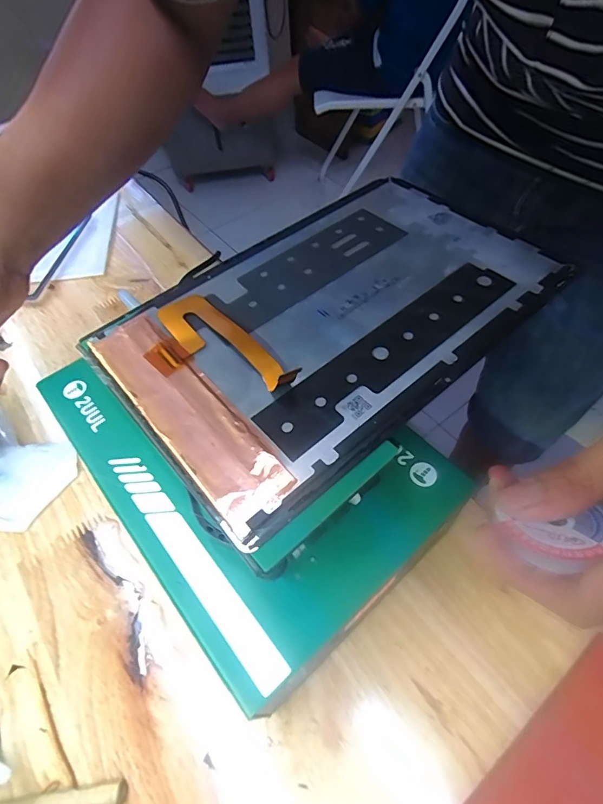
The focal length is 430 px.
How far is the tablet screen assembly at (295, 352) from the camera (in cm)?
23.4
